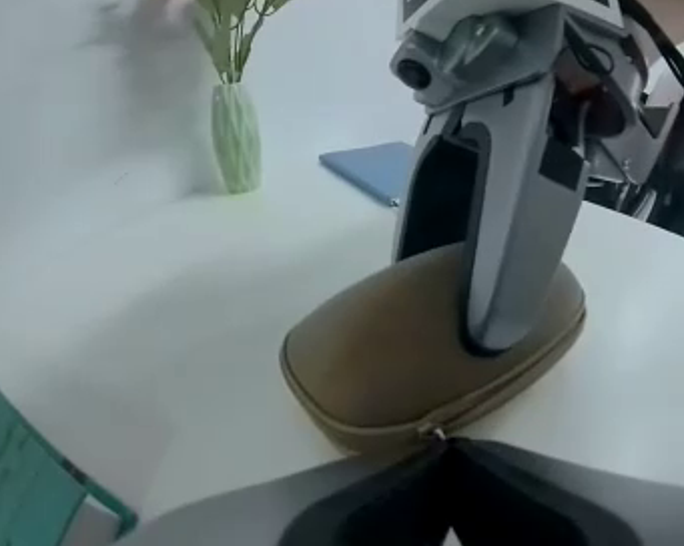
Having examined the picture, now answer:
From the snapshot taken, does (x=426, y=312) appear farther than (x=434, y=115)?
No

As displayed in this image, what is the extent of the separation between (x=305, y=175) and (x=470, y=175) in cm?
29.9

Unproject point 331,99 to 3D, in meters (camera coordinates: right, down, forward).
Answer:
(-0.029, -0.279, 0.473)

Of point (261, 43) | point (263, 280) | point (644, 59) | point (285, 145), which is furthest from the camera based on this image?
point (285, 145)

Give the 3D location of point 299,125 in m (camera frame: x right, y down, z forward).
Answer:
(-0.071, -0.220, 0.455)

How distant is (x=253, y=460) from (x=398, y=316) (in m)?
0.09

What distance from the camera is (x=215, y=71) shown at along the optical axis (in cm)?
35.3

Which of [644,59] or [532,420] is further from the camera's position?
[532,420]

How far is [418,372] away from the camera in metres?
0.10

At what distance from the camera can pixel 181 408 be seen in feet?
0.49

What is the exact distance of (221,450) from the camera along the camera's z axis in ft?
0.42

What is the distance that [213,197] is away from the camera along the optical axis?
15.01 inches

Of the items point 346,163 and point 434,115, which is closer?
point 434,115

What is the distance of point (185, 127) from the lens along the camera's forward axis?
364mm

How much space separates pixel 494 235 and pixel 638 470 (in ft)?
0.44

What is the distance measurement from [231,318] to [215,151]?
0.25 metres

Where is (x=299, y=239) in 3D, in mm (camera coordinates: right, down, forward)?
(-37, -29, 277)

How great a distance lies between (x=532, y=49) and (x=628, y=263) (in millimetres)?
254

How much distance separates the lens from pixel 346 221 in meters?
0.30

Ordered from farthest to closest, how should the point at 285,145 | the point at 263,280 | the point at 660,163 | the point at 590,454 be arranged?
1. the point at 660,163
2. the point at 285,145
3. the point at 263,280
4. the point at 590,454

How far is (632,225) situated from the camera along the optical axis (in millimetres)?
264

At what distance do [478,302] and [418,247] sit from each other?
0.265 ft

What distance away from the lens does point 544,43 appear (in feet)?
0.22
